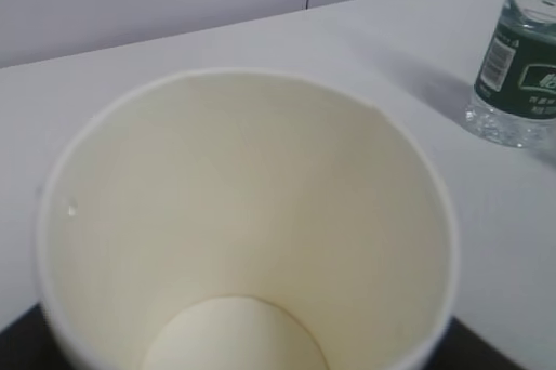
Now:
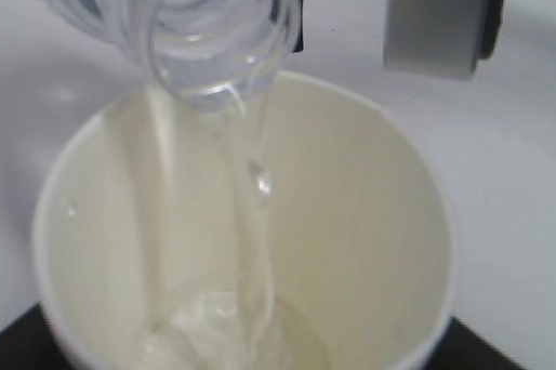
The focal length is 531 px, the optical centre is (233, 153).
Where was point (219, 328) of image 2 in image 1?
hidden
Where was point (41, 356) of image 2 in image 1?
on the gripper
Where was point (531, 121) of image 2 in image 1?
out of view
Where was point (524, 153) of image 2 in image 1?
out of view
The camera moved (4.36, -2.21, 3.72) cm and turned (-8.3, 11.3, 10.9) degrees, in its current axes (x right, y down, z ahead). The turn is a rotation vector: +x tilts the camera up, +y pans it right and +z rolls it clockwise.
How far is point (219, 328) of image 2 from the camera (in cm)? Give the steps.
Match in image 1: hidden, so can't triangulate
Depth by eye ~ 15.1 cm
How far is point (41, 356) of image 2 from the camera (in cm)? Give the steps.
Match in image 1: it moves with the camera, so can't triangulate
Depth by eye ~ 8.6 cm
